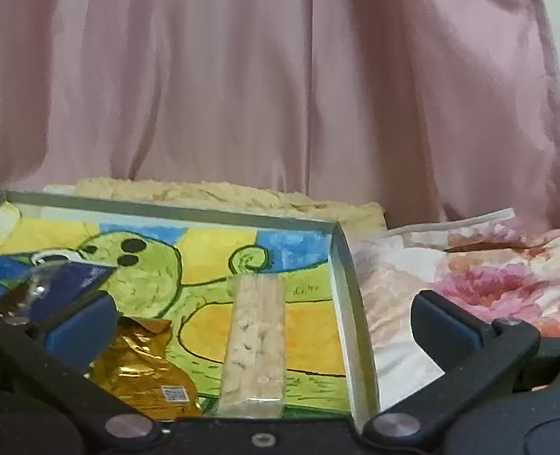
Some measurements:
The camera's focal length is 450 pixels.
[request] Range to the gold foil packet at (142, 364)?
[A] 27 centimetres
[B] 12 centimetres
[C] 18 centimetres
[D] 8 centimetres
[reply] [A] 27 centimetres
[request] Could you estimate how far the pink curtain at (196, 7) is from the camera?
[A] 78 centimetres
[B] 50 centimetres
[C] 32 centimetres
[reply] [B] 50 centimetres
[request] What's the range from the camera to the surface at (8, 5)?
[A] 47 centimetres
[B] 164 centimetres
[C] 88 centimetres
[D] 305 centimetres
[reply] [A] 47 centimetres
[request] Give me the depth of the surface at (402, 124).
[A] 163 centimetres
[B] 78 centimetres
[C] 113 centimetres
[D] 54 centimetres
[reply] [D] 54 centimetres
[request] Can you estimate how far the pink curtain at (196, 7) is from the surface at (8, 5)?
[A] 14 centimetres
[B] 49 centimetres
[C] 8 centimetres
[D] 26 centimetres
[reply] [D] 26 centimetres
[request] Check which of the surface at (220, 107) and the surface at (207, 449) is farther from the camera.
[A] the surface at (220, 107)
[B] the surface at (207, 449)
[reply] [A] the surface at (220, 107)
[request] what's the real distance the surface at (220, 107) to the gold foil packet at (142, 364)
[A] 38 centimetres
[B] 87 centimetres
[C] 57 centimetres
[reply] [A] 38 centimetres
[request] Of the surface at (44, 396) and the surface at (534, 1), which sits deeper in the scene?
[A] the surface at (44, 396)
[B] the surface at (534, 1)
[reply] [B] the surface at (534, 1)
